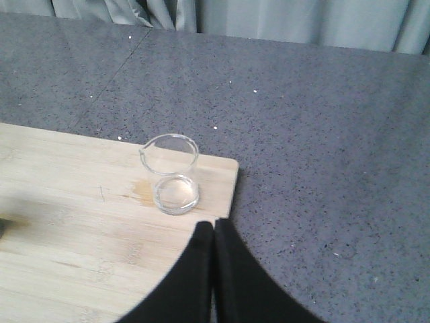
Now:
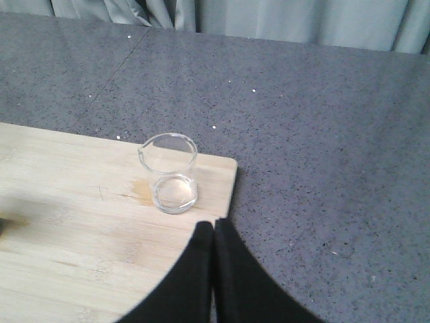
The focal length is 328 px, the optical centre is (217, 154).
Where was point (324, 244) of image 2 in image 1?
[326, 245]
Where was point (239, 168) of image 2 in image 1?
[240, 169]
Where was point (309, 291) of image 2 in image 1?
[311, 292]
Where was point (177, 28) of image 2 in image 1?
[178, 29]
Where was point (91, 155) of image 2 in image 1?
[92, 155]
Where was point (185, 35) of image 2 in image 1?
[186, 35]
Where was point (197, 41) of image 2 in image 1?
[198, 41]
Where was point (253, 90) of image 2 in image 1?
[254, 91]
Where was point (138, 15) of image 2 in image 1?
[139, 15]
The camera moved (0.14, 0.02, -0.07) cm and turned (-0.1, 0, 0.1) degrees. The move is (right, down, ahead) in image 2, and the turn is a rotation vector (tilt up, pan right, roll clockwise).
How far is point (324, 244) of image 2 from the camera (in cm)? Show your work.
In image 1: (326, 245)
Lens distortion: small
Without the rotation = (326, 245) rotated by (0.1, 0, -0.1) degrees = (326, 244)
Disparity in x = 326 - 324 = 2 px, too small to triangulate
Depth by eye: about 30.4 cm
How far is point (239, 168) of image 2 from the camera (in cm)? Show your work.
In image 1: (240, 169)
Lens distortion: small
Without the rotation = (240, 169) rotated by (0.1, 0, -0.1) degrees = (240, 168)
Disparity in x = 240 - 239 = 1 px, too small to triangulate
Depth by eye: about 37.1 cm
